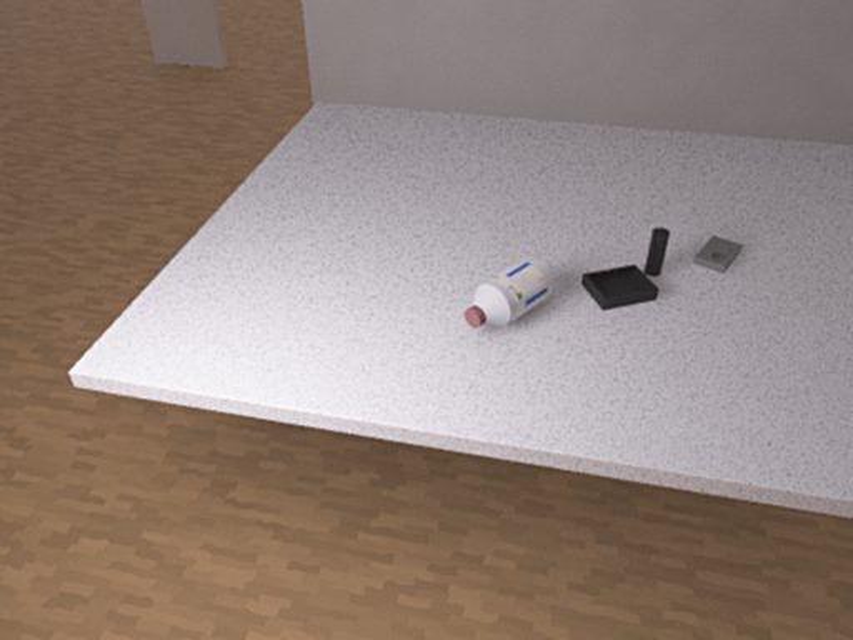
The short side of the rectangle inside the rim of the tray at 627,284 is 6 centimeters.
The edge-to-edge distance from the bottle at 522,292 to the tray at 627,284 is 7 centimeters.
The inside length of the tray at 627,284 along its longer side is 8 centimeters.
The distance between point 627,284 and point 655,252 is 6 centimeters.
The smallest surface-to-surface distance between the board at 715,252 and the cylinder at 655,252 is 6 centimeters.
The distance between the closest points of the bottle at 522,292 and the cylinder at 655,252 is 18 centimeters.
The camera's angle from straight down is 52 degrees.
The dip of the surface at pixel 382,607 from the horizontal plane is 0 degrees.
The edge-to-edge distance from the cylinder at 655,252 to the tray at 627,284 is 2 centimeters.
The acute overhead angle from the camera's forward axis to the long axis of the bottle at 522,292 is 46 degrees.
